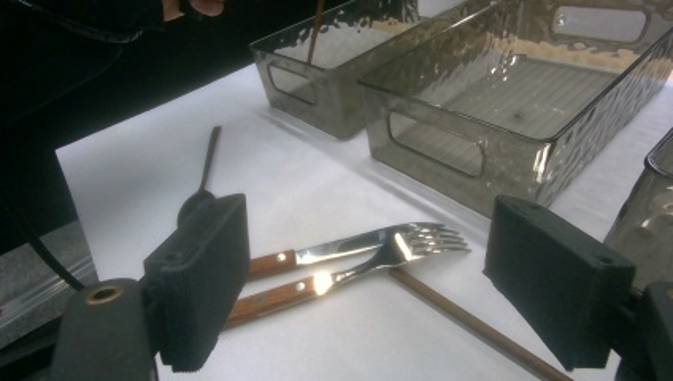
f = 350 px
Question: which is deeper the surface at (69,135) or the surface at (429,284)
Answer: the surface at (69,135)

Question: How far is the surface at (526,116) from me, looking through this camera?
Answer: 0.326 meters

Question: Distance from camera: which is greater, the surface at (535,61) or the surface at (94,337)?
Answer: the surface at (535,61)

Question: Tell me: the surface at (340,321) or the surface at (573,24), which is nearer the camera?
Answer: the surface at (340,321)

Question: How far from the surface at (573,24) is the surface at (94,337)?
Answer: 0.467 meters

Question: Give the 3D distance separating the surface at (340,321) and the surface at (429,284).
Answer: 0.060 meters

